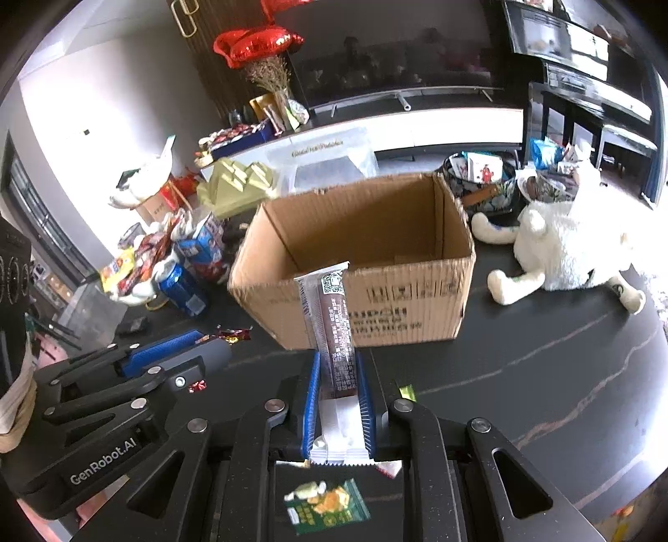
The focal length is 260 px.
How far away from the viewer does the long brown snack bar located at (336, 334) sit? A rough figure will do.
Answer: Seen from the camera, the long brown snack bar located at (336, 334) lies at a depth of 12 cm.
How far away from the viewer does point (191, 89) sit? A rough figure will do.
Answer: Seen from the camera, point (191, 89) lies at a depth of 217 cm.
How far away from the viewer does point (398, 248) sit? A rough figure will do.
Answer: Seen from the camera, point (398, 248) lies at a depth of 37 cm.
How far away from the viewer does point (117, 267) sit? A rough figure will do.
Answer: Seen from the camera, point (117, 267) lies at a depth of 46 cm.
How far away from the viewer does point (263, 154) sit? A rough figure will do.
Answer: Seen from the camera, point (263, 154) lies at a depth of 126 cm.
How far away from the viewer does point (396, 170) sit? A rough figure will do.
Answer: Seen from the camera, point (396, 170) lies at a depth of 136 cm.
